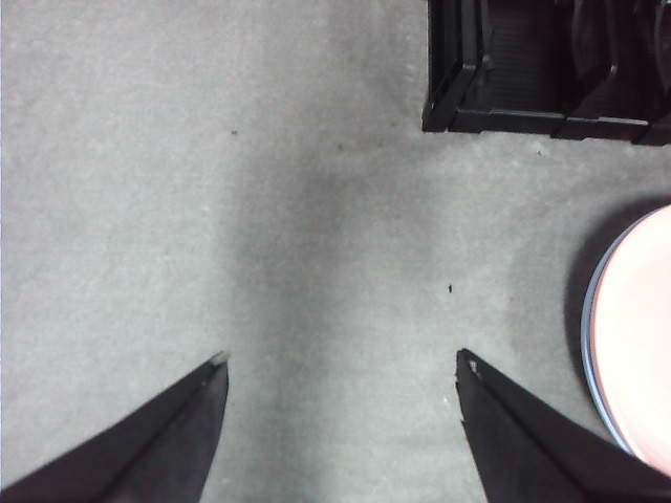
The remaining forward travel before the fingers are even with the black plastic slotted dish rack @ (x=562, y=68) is 27.3 centimetres.
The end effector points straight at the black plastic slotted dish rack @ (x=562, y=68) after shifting 16.0 centimetres right and 7.4 centimetres up.
